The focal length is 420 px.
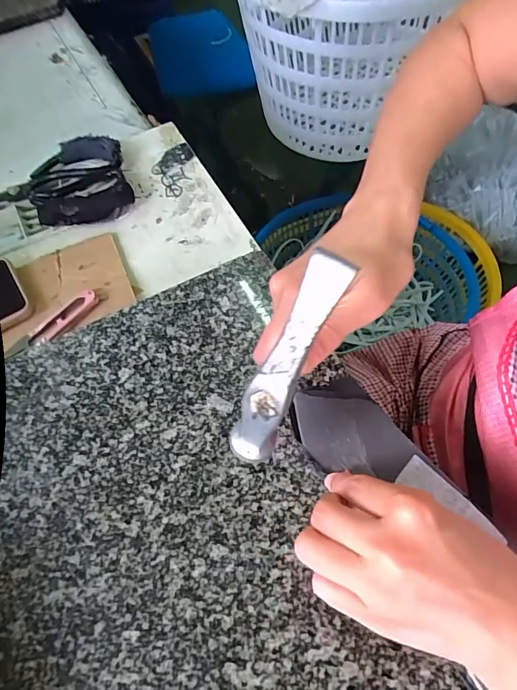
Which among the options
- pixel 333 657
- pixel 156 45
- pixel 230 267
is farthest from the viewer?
pixel 156 45

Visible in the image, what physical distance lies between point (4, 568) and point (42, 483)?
57 mm

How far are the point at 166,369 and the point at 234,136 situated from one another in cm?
135.6

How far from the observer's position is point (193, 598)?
0.894 feet

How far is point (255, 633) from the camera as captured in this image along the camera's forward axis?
0.863 ft

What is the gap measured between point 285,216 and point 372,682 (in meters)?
0.957

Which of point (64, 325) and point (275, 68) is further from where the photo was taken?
point (275, 68)

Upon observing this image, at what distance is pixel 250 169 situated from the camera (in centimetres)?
157.7

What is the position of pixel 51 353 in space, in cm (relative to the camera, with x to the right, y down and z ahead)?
(-17.7, 0.7, 36.1)

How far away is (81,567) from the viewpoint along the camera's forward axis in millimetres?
283

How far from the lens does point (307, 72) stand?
27.38 inches

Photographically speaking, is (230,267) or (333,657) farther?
(230,267)

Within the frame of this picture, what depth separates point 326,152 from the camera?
875 mm

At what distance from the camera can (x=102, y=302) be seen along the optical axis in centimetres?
40.0

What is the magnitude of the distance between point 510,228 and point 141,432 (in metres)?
1.220

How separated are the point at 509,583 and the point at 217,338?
0.252 meters

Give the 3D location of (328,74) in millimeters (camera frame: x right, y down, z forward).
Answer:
(114, -441, 691)

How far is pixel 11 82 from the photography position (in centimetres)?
63.6

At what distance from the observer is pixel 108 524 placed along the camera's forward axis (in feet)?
0.969

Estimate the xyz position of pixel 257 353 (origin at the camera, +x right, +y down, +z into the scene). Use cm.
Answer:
(-0.1, 0.5, 26.2)

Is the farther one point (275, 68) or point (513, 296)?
point (275, 68)

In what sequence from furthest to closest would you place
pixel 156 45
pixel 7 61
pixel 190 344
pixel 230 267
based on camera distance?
1. pixel 156 45
2. pixel 7 61
3. pixel 230 267
4. pixel 190 344

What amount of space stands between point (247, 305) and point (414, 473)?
0.622 ft
